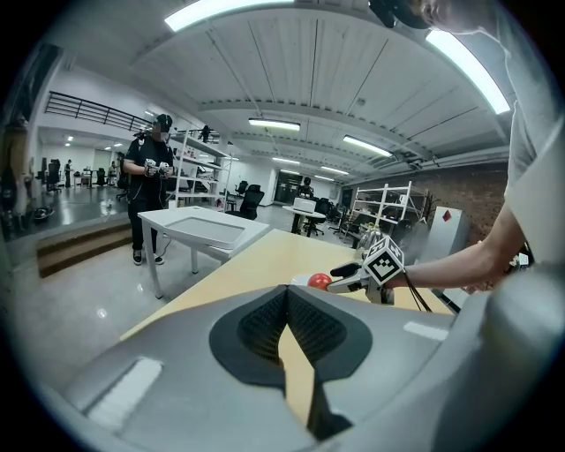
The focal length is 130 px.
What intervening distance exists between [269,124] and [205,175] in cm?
209.8

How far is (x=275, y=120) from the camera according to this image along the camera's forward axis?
7.967ft

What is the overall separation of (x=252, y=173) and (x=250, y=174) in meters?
0.12

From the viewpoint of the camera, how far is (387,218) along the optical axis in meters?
3.14

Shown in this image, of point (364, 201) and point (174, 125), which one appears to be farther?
point (174, 125)

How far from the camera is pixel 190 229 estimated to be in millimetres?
612

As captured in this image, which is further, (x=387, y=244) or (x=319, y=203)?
(x=319, y=203)

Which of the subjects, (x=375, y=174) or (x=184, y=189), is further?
(x=375, y=174)

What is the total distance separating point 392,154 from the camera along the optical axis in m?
2.33

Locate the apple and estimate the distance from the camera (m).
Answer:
(320, 282), 0.351 m

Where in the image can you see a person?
(151, 190)

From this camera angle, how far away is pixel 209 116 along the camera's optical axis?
2799 millimetres

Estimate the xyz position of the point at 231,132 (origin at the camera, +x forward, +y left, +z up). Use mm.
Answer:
(3995, 1844, 3109)

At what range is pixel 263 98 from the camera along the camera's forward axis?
207.5 cm

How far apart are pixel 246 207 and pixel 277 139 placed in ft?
9.19

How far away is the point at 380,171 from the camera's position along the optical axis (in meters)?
4.07

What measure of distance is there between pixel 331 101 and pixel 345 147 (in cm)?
207.1

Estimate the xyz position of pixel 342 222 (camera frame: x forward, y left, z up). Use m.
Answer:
(4.630, -2.095, -0.051)

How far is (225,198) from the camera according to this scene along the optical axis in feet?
13.09
